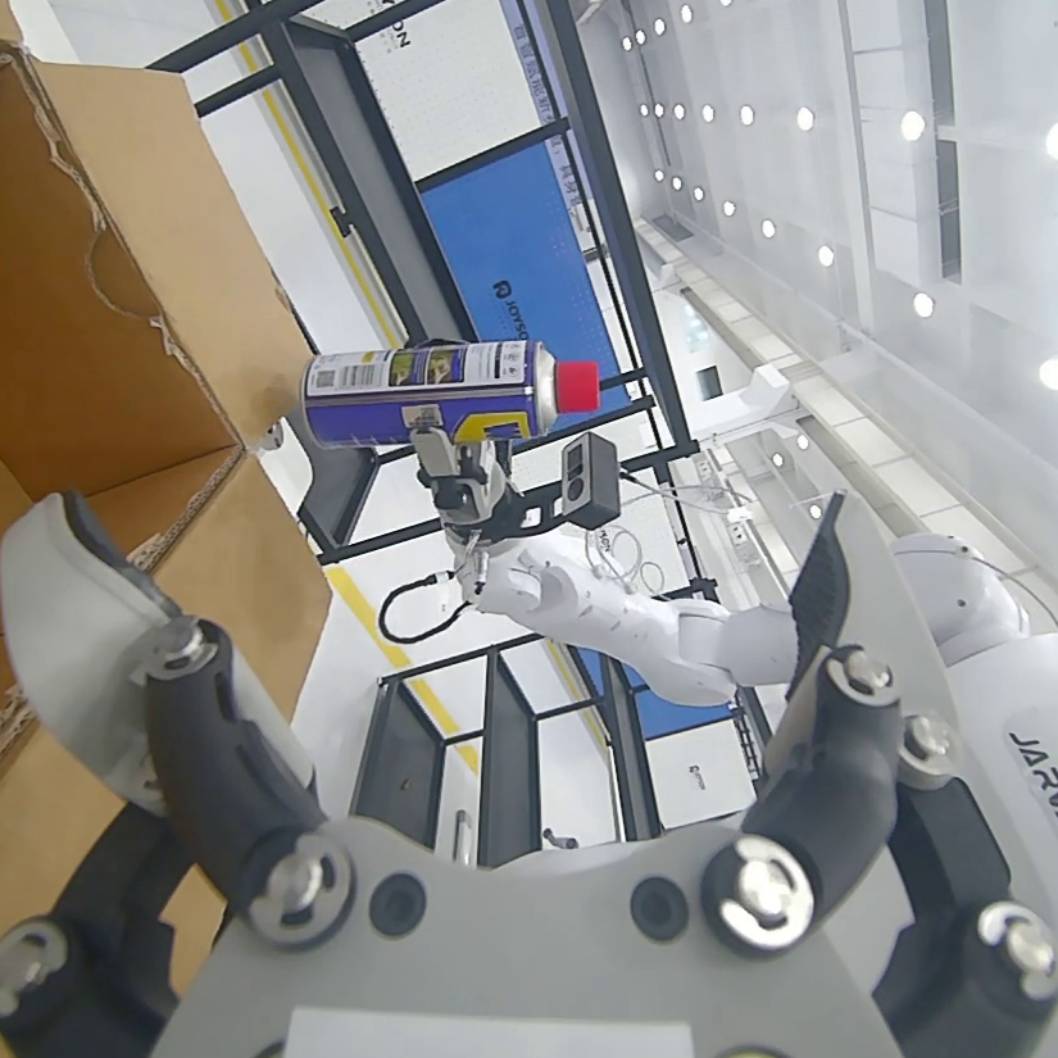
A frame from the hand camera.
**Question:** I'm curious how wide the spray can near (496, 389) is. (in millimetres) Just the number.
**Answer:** 62

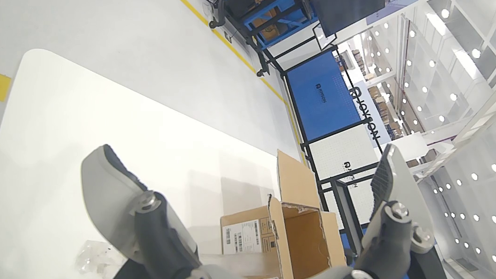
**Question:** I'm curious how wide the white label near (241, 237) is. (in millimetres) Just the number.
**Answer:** 58

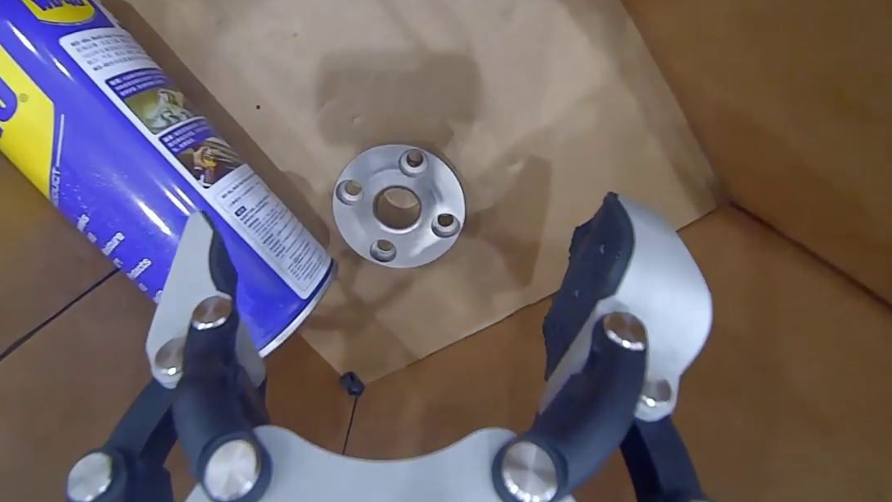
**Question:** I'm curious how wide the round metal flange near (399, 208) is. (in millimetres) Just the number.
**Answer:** 56

